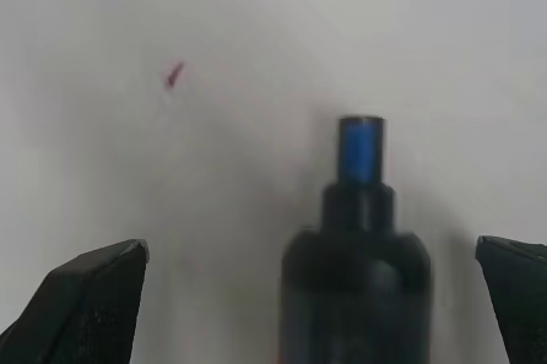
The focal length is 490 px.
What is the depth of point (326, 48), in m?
0.121
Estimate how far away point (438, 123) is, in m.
0.116
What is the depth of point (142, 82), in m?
0.132
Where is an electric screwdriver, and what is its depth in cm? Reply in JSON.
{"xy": [352, 332], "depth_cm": 9.8}
